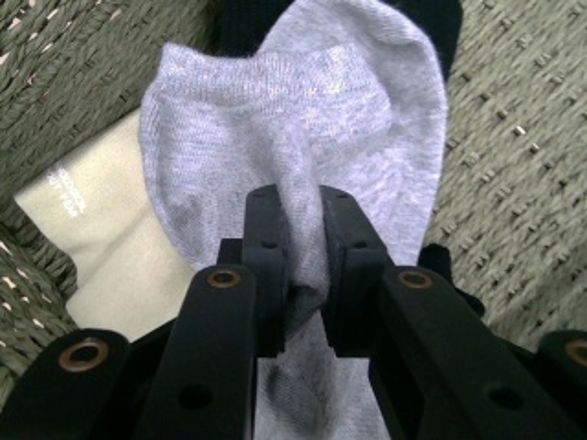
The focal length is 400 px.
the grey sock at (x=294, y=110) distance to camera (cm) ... 11.3
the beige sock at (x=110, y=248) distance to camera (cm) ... 14.0
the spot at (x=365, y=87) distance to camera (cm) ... 11.7
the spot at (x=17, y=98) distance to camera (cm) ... 15.6
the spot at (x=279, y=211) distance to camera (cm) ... 9.9
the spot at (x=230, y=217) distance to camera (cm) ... 12.7
